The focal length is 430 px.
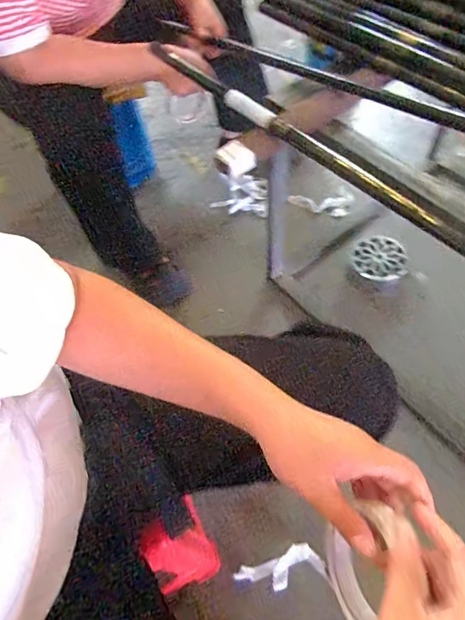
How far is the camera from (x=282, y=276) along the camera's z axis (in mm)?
1016

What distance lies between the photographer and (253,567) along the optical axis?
76.5 cm

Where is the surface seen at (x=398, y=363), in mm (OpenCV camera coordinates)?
(342, 99, 877)

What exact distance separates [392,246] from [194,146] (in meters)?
0.69

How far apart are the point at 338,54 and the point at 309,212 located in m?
0.49

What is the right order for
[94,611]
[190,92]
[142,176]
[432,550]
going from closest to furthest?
[432,550], [94,611], [190,92], [142,176]

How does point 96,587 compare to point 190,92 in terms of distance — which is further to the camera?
point 190,92

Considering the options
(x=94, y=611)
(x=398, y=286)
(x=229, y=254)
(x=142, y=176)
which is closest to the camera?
(x=94, y=611)

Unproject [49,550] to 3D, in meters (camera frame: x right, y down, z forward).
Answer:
(-0.136, 0.177, 0.369)

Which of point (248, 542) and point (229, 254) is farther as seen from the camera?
point (229, 254)

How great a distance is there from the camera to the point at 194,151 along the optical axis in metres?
1.28

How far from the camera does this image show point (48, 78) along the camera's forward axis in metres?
0.70

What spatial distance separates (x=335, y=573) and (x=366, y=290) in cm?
67.7

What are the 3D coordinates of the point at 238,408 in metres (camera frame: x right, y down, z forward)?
(0.007, 0.074, 0.362)

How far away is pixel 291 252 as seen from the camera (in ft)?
3.77

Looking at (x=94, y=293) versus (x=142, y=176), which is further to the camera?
(x=142, y=176)

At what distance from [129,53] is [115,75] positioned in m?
0.04

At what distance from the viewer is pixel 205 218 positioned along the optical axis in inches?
45.89

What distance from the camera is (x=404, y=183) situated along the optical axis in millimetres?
522

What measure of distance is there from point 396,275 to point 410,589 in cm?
74.2

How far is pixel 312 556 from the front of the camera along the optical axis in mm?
750

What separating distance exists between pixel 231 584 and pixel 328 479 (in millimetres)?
527

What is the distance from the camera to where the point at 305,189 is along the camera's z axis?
1.25 metres
